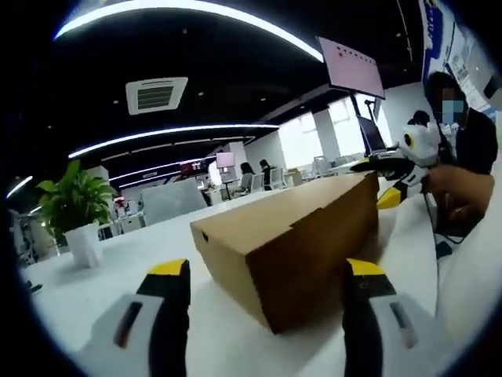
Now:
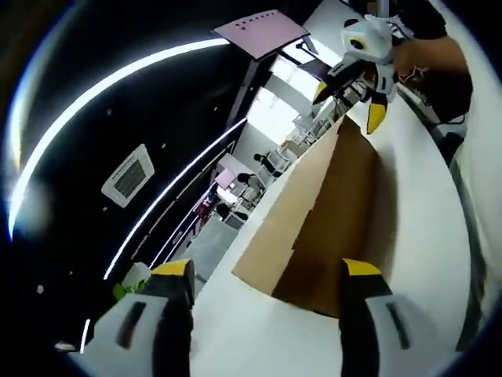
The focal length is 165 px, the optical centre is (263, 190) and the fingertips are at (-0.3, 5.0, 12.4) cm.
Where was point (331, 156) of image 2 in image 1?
[349, 189]
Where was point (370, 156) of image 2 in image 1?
[372, 218]
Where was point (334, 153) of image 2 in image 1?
[353, 188]
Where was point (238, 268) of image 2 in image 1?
[203, 222]
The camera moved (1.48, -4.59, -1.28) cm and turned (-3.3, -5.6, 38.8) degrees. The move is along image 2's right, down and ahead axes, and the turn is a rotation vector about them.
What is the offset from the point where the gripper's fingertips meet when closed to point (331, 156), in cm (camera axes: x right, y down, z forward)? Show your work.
In image 1: (349, 189)
Lens distortion: too large to triangulate
Depth ≈ 18.2 cm
Right of the camera ≈ 8.1 cm
Down from the camera ≈ -4.0 cm
From the fingertips = (right, down, depth) − fingertips = (8.1, -4.0, 18.2) − (-0.3, 5.0, 12.4) = (8.4, -9.0, 5.8) cm
Between the fingers? no
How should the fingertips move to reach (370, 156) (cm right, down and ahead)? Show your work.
In image 1: (372, 218)
Lens distortion: too large to triangulate
Depth ≈ 23.8 cm
Right of the camera ≈ 18.6 cm
Down from the camera ≈ -5.9 cm
From the fingertips = (right, down, depth) − fingertips = (18.6, -5.9, 23.8) − (-0.3, 5.0, 12.4) = (18.9, -10.9, 11.4) cm
Between the fingers? no
